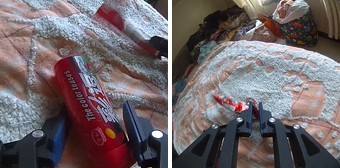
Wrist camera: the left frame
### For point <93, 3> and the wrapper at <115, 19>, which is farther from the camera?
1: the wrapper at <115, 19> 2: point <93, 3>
2: point <93, 3>

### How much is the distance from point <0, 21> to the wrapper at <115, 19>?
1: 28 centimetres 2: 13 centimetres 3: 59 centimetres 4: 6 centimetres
2: 13 centimetres

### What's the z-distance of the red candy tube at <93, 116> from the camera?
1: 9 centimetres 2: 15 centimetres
1: 9 centimetres

